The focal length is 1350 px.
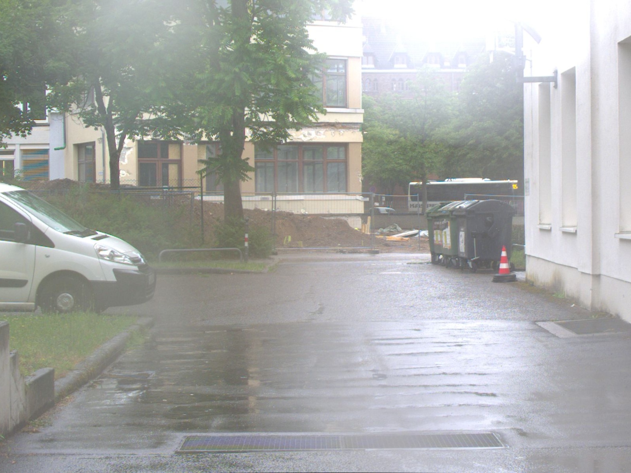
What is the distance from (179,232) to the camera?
112 feet

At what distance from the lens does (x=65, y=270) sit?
17.1 m

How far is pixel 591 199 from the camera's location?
58.5ft

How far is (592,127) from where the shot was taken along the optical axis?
1777cm

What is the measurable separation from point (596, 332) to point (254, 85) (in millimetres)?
18526

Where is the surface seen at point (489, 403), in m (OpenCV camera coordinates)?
(1.35, 1.29, 10.51)

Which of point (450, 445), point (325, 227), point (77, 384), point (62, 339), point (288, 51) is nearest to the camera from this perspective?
point (450, 445)

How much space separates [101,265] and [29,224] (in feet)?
3.46

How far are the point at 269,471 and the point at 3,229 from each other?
33.2 ft

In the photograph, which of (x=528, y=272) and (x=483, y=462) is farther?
(x=528, y=272)

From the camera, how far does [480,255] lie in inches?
1051

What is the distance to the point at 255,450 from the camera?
347 inches

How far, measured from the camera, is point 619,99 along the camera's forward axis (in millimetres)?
16539

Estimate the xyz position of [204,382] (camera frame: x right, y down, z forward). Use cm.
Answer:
(-100, 131, 1223)

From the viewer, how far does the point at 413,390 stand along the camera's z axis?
11.4 meters

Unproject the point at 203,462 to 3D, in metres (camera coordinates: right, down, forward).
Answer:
(-0.69, 1.38, 8.30)

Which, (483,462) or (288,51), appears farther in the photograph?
(288,51)

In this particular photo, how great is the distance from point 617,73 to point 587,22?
6.94ft

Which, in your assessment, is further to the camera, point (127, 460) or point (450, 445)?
point (450, 445)

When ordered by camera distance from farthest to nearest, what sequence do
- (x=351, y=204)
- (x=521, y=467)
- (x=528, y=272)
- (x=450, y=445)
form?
(x=351, y=204) > (x=528, y=272) > (x=450, y=445) > (x=521, y=467)

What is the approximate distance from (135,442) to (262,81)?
2364 cm

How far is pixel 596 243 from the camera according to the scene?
1759 cm

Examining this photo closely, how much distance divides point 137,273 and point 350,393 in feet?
21.4
